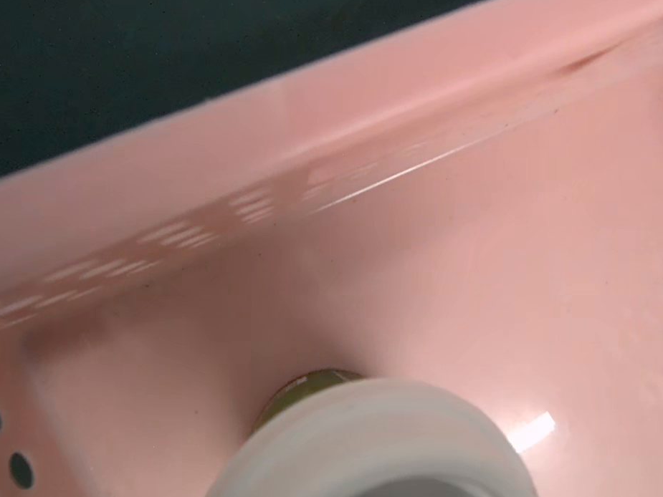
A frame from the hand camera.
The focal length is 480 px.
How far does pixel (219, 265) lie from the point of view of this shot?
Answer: 14.2 centimeters.
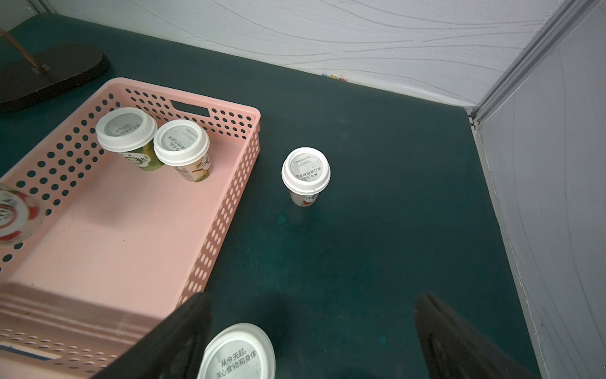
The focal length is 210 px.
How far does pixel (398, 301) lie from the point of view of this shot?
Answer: 31.2 centimeters.
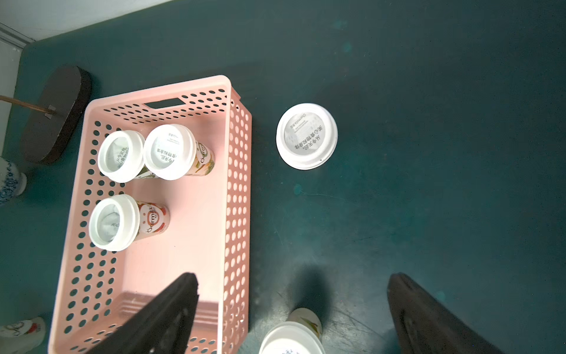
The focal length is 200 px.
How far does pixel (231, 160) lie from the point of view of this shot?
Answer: 25.6 centimeters.
